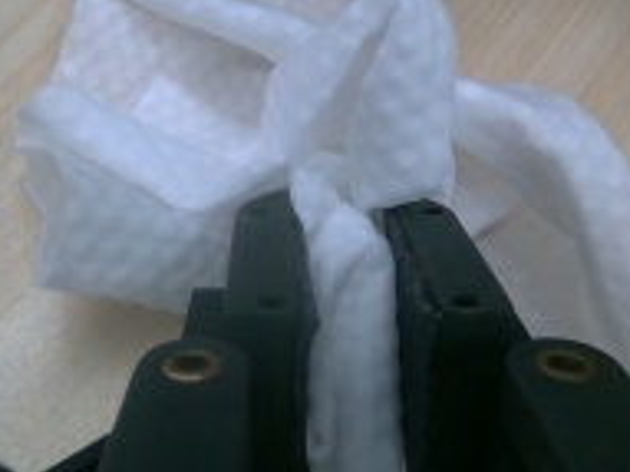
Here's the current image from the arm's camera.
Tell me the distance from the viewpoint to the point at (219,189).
around 0.092 metres
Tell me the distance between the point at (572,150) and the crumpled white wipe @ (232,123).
around 0.046 metres
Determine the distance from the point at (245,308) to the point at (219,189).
around 0.025 metres
